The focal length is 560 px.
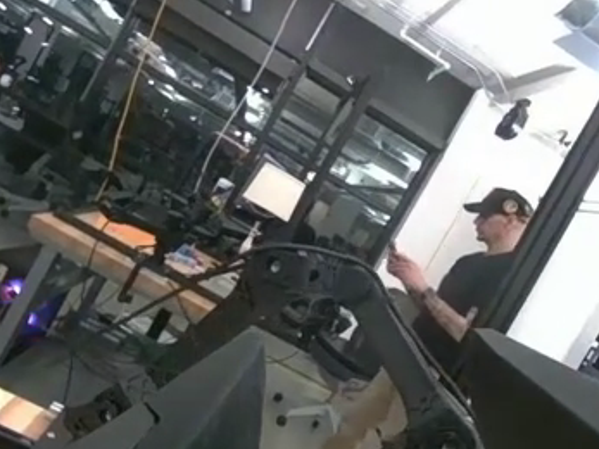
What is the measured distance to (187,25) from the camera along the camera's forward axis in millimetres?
4658

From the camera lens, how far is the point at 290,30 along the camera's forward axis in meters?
4.692

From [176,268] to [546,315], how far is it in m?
2.964

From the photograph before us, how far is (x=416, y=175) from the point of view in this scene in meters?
4.784

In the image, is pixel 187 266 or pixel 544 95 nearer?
pixel 187 266

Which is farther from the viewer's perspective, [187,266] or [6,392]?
[187,266]

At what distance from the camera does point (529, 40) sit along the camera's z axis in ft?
13.045

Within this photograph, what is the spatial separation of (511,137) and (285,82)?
1.903 meters

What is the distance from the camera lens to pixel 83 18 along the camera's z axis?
15.222 feet

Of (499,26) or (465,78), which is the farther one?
(465,78)

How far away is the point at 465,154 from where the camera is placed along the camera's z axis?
4.644m

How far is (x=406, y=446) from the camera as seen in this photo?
0.541 metres

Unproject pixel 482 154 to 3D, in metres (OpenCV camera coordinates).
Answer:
(1.522, -0.577, 4.618)

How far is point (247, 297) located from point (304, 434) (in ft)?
10.546

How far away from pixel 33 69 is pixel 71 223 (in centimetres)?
317.1

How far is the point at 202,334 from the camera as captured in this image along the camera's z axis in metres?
0.645

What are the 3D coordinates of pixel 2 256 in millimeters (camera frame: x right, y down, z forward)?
(-1366, 150, 2616)

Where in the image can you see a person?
[484, 278]
